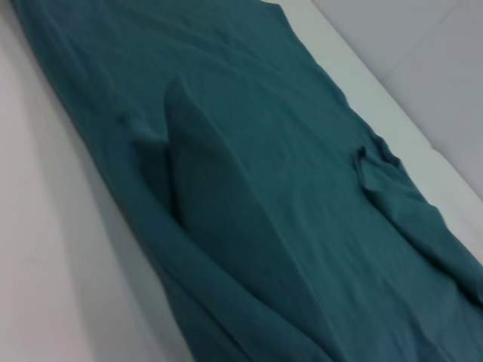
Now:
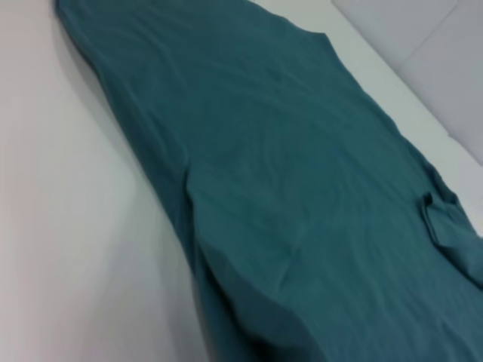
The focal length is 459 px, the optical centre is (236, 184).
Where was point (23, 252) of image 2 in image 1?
out of view
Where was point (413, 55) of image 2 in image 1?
[397, 62]
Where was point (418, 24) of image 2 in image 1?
[403, 31]
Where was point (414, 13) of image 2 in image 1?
[400, 19]
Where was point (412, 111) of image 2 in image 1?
[395, 119]
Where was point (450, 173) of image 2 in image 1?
[434, 184]
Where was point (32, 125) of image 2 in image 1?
out of view
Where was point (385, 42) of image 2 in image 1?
[369, 48]
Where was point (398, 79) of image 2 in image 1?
[381, 86]
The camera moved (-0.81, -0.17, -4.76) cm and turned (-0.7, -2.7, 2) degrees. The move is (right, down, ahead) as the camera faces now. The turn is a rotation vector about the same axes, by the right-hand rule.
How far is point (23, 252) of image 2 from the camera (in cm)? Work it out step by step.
In image 1: out of view, so can't triangulate
Estimated depth ~ 23.2 cm
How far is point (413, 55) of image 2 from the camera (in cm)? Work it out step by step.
In image 1: (397, 62)
Lens distortion: small
Without the rotation = (397, 62) rotated by (0.7, 2.7, -2) degrees = (418, 48)
Shift in y = 48 - 55 = -7 px, too small to triangulate
Estimated depth ~ 102.3 cm
